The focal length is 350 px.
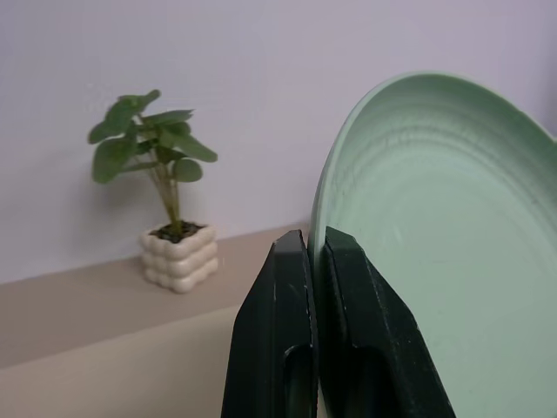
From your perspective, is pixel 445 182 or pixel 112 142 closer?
pixel 445 182

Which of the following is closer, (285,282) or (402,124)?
(285,282)

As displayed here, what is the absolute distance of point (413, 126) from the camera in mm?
152

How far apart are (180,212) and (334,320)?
1.819 ft

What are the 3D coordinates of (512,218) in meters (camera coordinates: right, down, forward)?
(0.118, 0.004, 0.171)

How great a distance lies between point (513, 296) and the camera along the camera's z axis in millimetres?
148

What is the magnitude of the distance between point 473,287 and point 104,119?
0.42 metres

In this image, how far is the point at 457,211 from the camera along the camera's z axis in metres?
0.15

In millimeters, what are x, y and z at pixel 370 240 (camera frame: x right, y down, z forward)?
(34, 11, 125)

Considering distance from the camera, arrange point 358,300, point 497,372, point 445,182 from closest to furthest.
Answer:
point 358,300 → point 497,372 → point 445,182

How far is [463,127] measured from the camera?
0.16 metres

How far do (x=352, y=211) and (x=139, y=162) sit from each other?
42.0cm

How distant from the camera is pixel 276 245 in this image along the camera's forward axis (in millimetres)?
83

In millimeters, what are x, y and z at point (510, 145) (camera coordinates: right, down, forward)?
(118, -32, 173)

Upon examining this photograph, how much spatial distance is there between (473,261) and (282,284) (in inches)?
4.41

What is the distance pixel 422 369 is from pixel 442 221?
0.338 feet

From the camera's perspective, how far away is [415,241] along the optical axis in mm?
135

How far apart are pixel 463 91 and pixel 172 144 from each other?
36.3 cm

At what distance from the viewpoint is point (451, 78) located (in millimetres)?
151

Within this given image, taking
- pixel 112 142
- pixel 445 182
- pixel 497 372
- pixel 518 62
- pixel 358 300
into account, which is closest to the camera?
pixel 358 300

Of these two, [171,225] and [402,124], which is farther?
[171,225]

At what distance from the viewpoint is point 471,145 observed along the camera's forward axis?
16.8cm

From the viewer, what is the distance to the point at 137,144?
16.20 inches
